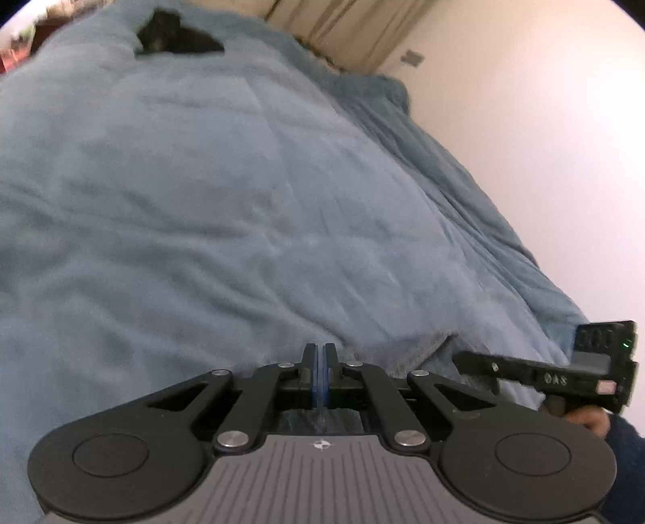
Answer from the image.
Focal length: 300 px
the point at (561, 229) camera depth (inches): 31
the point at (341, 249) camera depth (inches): 13
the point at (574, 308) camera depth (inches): 24
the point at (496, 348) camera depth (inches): 14
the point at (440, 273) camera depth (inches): 15
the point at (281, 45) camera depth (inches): 41
